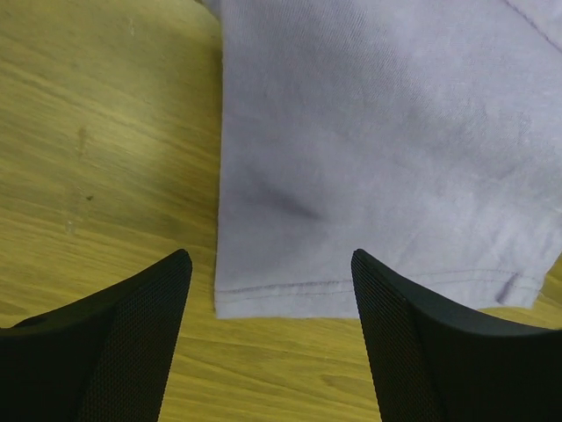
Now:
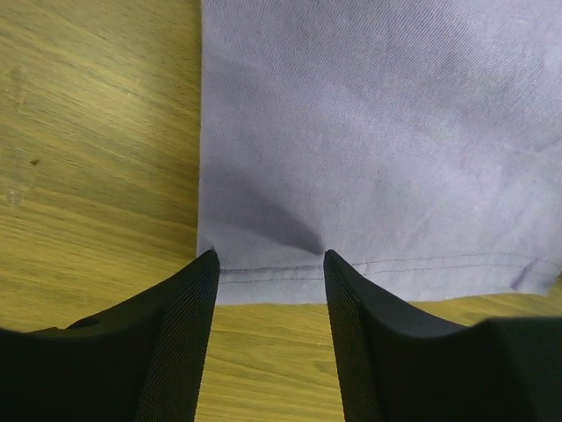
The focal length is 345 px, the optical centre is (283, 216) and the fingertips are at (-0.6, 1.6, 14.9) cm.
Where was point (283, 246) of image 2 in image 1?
[290, 265]
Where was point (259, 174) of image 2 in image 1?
[267, 204]
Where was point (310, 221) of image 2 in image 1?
[312, 243]
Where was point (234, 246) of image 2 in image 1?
[247, 266]
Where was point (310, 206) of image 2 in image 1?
[312, 230]
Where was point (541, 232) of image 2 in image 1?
[517, 249]
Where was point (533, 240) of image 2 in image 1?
[511, 257]
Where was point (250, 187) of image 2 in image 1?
[260, 215]
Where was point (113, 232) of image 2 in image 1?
[146, 255]
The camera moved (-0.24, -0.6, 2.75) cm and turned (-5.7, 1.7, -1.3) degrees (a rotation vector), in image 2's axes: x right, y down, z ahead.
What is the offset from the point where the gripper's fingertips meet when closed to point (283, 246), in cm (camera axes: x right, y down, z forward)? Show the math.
Same point in image 1: (290, 265)
Lens distortion: small
Corrected for the turn = (290, 265) rotated by (5.7, -1.7, 1.3) degrees = (279, 230)
Parallax in y = 230 - 246 = -16 px
Pixels from centre = 230 - 216 = 14 px
Depth = (focal length * move down - pixels from centre * move ahead) / parallax = (345 * (-0.6) - 14 * 2.75) / (-16) = (-207 - 38.5) / (-16) = -245.5 / (-16) = 15.3 cm
Right of the camera = (x - centre x) * depth / focal length = (283 - 283) * 15.3 / 345 = 0.0 cm
Down from the camera = (y - centre y) * depth / focal length = (246 - 216) * 15.3 / 345 = 1.3 cm
Offset = (right, down, depth) - fingertips = (0.0, 1.3, 15.3) - (-0.6, 1.6, 14.9) = (0.6, -0.3, 0.4) cm
Between the fingers? yes
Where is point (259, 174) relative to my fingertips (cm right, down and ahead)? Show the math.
Same point in image 1: (267, 204)
Lens distortion: small
Corrected for the turn = (267, 204) rotated by (5.7, -1.7, 1.3) degrees = (257, 169)
Parallax in y = 169 - 174 = -5 px, too small to triangulate
Depth by eye ~ 13.4 cm
Right of the camera = (x - centre x) * depth / focal length = (259 - 283) * 13.4 / 345 = -0.9 cm
Down from the camera = (y - centre y) * depth / focal length = (174 - 216) * 13.4 / 345 = -1.6 cm
Offset = (right, down, depth) - fingertips = (-0.9, -1.6, 13.4) - (-0.6, 1.6, 14.9) = (-0.3, -3.2, -1.5) cm
Between the fingers? no
